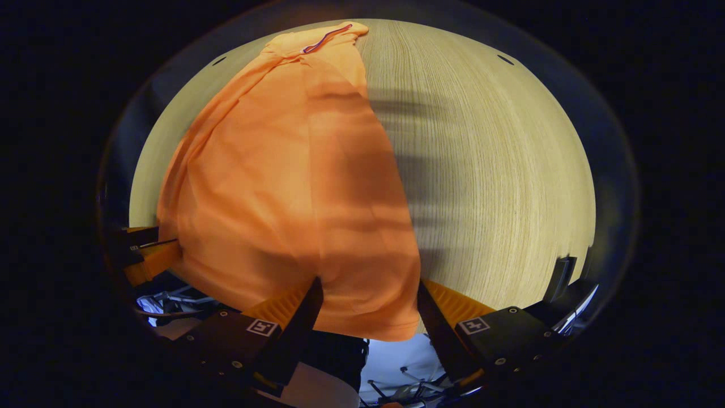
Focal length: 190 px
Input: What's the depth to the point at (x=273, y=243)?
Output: Approx. 123 mm
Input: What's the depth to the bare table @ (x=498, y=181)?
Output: Approx. 125 mm
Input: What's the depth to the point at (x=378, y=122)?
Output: Approx. 129 mm
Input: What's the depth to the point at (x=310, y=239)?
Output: Approx. 121 mm
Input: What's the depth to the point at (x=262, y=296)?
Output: Approx. 119 mm
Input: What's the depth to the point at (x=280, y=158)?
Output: Approx. 126 mm
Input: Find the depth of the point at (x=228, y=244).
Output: Approx. 123 mm
